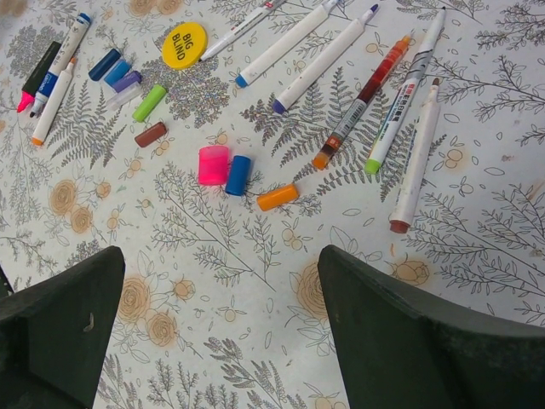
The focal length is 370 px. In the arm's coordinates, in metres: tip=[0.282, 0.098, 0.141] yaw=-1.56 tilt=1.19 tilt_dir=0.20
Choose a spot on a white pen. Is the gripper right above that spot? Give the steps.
White pen: at (422, 57)
Spot straight below the gripper: (302, 279)
Offset right in the image ≈ 0.098 m
Offset up in the image ≈ 0.150 m
Image right, in the arm's axes = (cos(yaw), sin(yaw)) = (cos(-1.56), sin(-1.56)) = (0.011, -1.000)
Image up, in the arm's axes = (-sin(yaw), cos(yaw)) = (1.000, 0.011)
Move = offset right × image right + offset up × image up = 0.098 × (0.011, -1.000) + 0.150 × (1.000, 0.011) = (0.151, -0.096) m
Goal = tip + move = (0.282, 0.098) + (0.151, -0.096) = (0.433, 0.002) m
Distance to move = √(0.151² + (-0.096)²) = 0.179 m
Lined up (within 0.02 m)? 0.179 ≥ 0.02, so no
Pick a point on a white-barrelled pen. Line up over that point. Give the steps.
White-barrelled pen: at (403, 215)
Spot straight below the gripper: (302, 279)
Offset right in the image ≈ 0.071 m
Offset up in the image ≈ 0.037 m
Image right, in the arm's axes = (cos(yaw), sin(yaw)) = (cos(-1.56), sin(-1.56)) = (0.011, -1.000)
Image up, in the arm's axes = (-sin(yaw), cos(yaw)) = (1.000, 0.011)
Move = offset right × image right + offset up × image up = 0.071 × (0.011, -1.000) + 0.037 × (1.000, 0.011) = (0.038, -0.071) m
Goal = tip + move = (0.282, 0.098) + (0.038, -0.071) = (0.320, 0.027) m
Distance to move = √(0.038² + (-0.071)²) = 0.081 m
Already lined up (within 0.02 m)? 0.081 ≥ 0.02, so no
